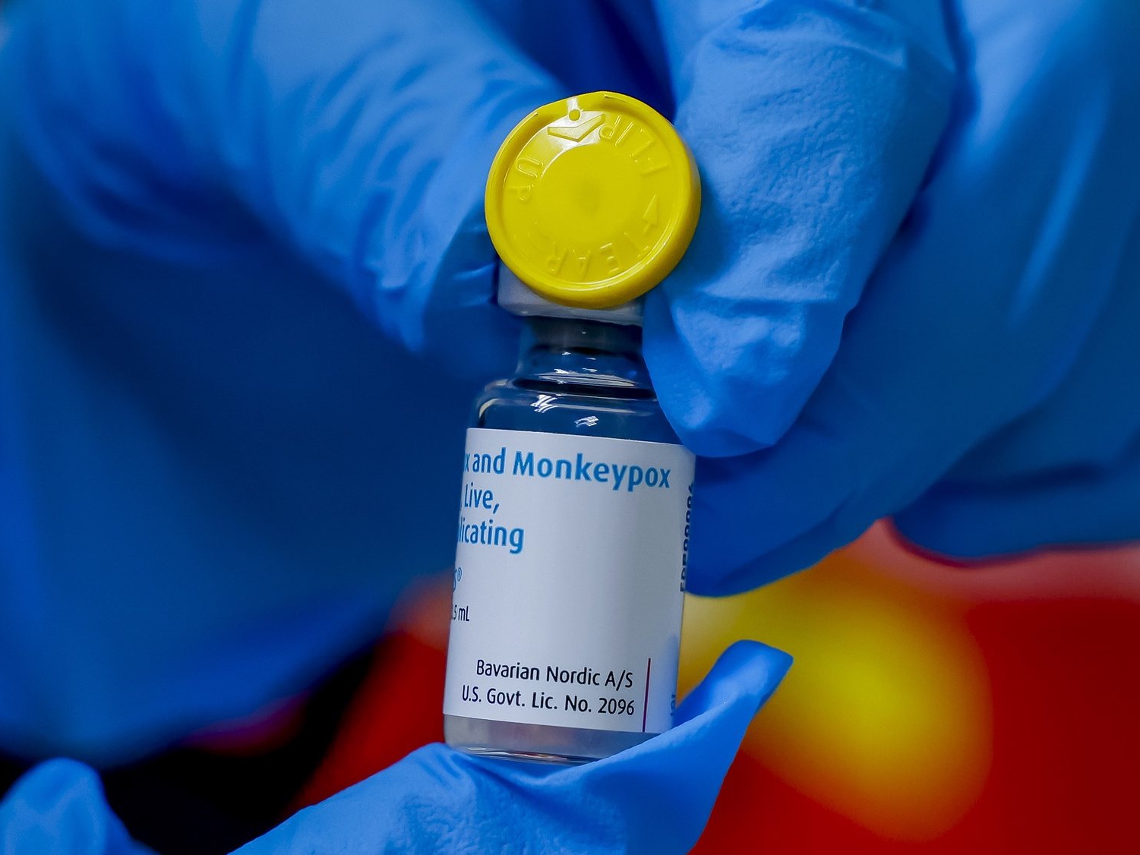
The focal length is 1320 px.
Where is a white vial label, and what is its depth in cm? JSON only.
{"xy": [569, 580], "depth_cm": 9.0}
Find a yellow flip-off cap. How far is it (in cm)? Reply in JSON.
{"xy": [592, 199], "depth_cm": 9.0}
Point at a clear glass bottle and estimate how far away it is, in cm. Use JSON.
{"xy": [576, 446], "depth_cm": 8.9}
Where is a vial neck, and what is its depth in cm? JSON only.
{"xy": [582, 357], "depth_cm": 10.0}
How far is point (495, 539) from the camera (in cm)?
9.2
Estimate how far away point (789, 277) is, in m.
0.093
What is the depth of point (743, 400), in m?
0.094
